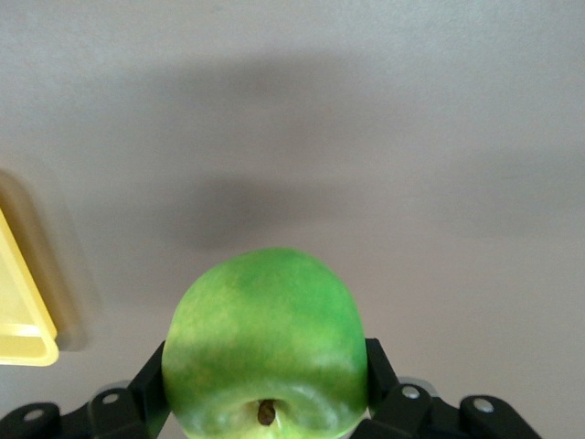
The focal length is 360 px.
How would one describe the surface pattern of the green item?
Its surface is mottled, with darker and lighter shades of green blending together.
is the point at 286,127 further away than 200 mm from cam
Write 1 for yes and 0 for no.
1
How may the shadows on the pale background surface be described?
Soft and blurred
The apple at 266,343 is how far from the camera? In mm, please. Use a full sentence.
The range from the camera to the apple at 266,343 is 112 mm.
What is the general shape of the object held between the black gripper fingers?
The held object is rounded, with a slight indentation at the end nearest the bottom of the photo.
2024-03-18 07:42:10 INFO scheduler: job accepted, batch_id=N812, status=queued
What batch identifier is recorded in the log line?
The recorded batch identifier is N812.
